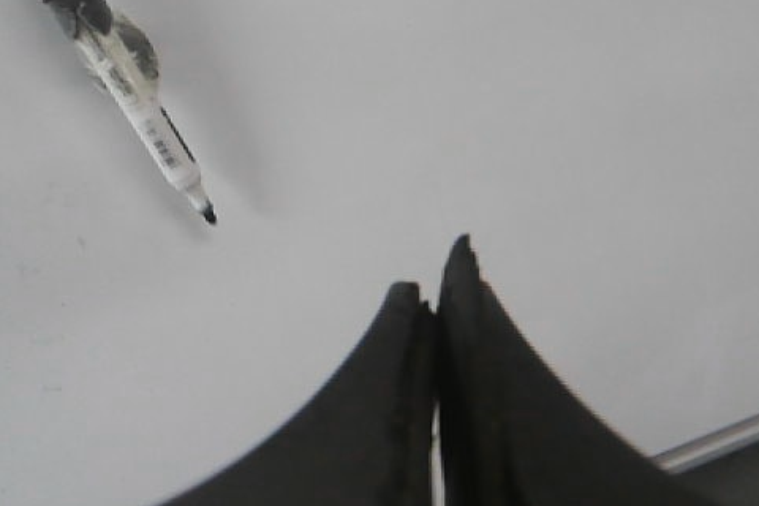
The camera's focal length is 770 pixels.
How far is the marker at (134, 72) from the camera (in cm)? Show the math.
Physical size ≈ 2.4 cm
Edges: (108, 90), (156, 59)
Size in the image = √((156 − 108)² + (90 − 59)²) = 57 px
Distance = focal length × physical size ÷ size in the image = 770 × 2.4 ÷ 57 = 32.4 cm
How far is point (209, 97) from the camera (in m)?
0.36
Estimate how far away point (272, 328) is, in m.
0.40
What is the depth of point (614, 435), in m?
0.08
